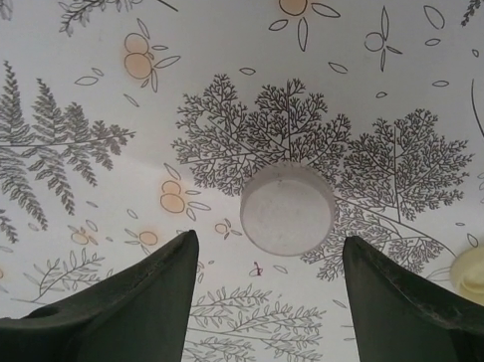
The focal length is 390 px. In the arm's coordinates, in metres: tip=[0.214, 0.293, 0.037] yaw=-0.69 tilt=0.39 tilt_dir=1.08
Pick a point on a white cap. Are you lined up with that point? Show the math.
White cap: pixel (288, 209)
Going straight down, the gripper lands at: (272, 222)
Error right in the image: about 0.006 m
Error up in the image: about 0.005 m
Image right, in the arm's axes = (cos(yaw), sin(yaw)) = (cos(-0.69), sin(-0.69)) = (0.771, -0.637)
Image up, in the arm's axes = (-sin(yaw), cos(yaw)) = (0.637, 0.771)
Move = error right * image right + error up * image up = 0.006 * (0.771, -0.637) + 0.005 * (0.637, 0.771) = (0.008, 0.000) m
Target = tip + move = (0.214, 0.293) + (0.008, 0.000) = (0.222, 0.293) m
Length of the move = sqrt(0.008^2 + 0.000^2) = 0.008 m
Lined up (within 0.02 m)? 0.008 < 0.02, so yes
